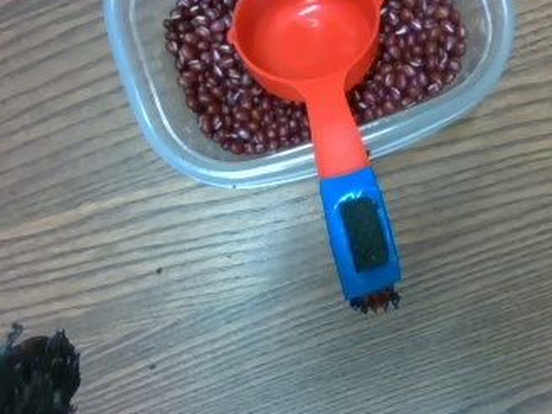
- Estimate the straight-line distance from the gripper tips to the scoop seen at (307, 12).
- I estimate 197 mm.
